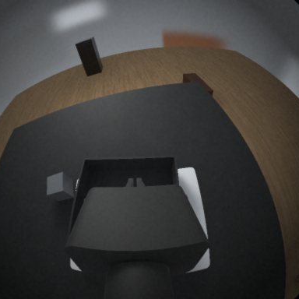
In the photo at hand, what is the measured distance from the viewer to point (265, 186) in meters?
0.284

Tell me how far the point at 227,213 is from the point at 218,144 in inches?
7.75

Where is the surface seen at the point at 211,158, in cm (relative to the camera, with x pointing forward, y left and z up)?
(35.1, -17.1, -2.4)

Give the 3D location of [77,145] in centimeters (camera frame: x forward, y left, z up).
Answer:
(40.6, 23.6, 1.2)

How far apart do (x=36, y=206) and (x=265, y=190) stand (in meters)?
0.665

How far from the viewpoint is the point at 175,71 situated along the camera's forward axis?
2.311m

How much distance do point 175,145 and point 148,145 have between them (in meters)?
0.075

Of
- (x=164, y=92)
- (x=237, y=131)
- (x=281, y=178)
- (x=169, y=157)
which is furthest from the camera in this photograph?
(x=281, y=178)

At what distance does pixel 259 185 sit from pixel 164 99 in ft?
1.450

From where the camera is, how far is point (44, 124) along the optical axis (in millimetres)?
501

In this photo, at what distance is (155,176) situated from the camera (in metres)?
0.328

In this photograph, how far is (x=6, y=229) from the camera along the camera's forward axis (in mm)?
219

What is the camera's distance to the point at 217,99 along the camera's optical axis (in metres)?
1.725

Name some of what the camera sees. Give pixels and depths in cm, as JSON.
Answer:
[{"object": "cube", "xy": [60, 187], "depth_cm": 26.8}]

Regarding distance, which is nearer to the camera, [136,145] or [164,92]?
[136,145]

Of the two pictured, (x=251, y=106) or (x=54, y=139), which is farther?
(x=251, y=106)

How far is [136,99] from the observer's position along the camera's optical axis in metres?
0.525

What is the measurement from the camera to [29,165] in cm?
37.1
